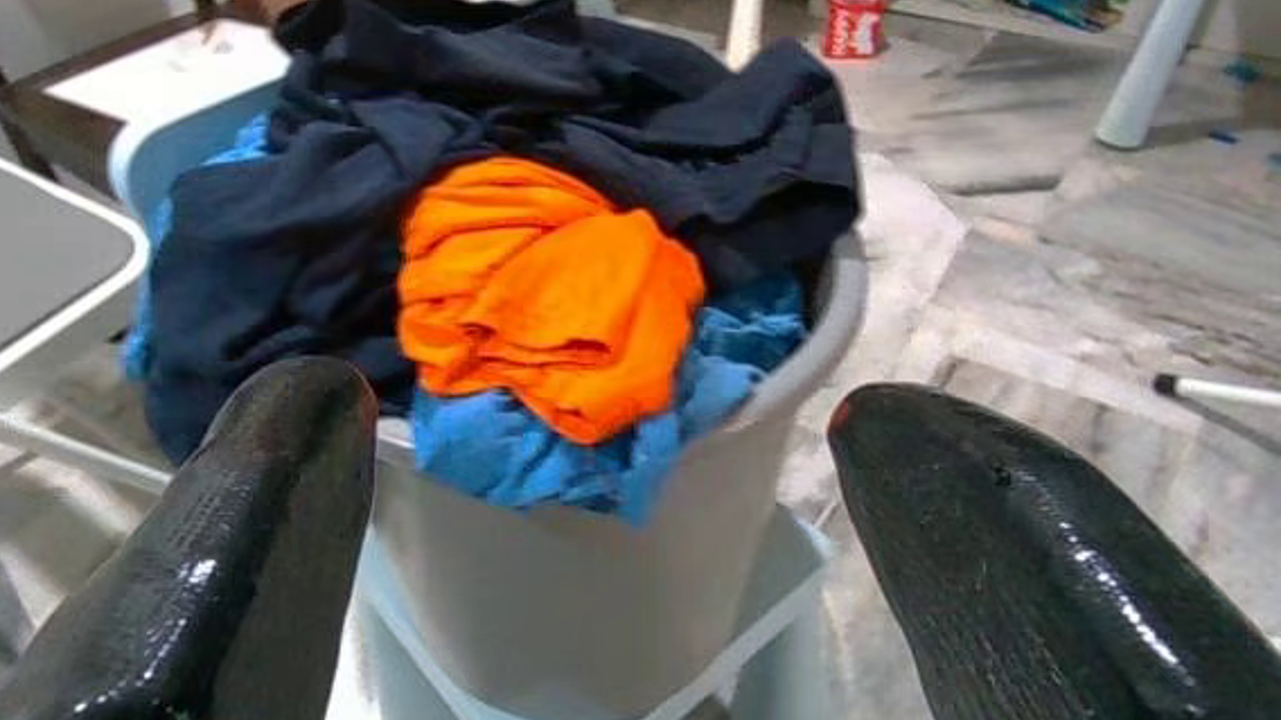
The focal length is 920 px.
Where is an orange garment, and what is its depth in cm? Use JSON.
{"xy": [555, 299], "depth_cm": 38.8}
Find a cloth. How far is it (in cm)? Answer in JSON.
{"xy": [476, 441], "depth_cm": 36.7}
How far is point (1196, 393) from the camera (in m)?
1.222
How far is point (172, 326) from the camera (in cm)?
42.1
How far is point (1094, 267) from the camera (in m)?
1.475
